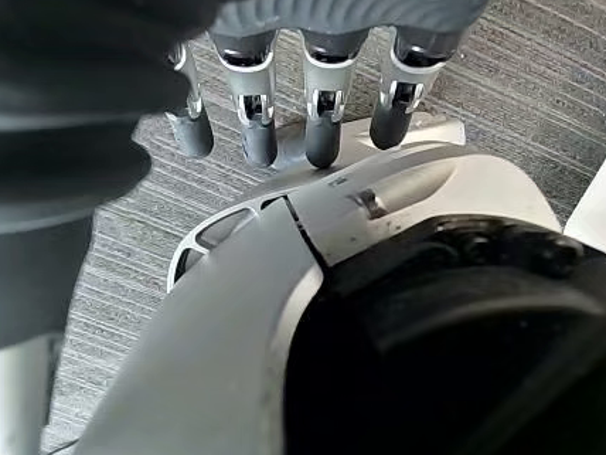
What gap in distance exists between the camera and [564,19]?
551 millimetres

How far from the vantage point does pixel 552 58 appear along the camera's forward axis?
56.7 centimetres

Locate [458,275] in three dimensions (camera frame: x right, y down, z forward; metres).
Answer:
(0.036, 0.011, 0.105)

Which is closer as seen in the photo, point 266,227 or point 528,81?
point 266,227

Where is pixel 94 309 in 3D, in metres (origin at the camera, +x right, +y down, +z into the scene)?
(-0.326, 0.128, 0.690)

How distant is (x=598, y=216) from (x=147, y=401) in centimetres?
64.5

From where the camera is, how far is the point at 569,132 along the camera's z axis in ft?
1.97

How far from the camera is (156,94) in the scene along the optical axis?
6.0 cm

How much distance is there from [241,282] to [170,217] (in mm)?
561

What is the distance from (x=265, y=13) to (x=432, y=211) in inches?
3.15

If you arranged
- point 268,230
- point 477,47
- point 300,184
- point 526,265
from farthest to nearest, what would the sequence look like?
point 477,47 > point 300,184 > point 268,230 > point 526,265

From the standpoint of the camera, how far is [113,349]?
28.00 inches

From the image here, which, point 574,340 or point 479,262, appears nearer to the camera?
point 574,340

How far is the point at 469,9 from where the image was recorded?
0.10 m

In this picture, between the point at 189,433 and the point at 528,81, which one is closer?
the point at 189,433

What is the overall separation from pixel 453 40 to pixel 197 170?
52.9 cm

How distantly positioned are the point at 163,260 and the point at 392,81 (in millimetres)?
578

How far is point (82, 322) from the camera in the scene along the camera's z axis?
0.70 metres

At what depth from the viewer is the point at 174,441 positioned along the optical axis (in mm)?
80

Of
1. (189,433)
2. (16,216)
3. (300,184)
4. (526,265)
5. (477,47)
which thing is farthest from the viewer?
(477,47)

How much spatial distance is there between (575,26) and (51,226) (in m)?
0.66

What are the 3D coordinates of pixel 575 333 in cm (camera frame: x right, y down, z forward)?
(4.2, 1.6, 7.0)

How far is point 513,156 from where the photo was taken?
0.61 m
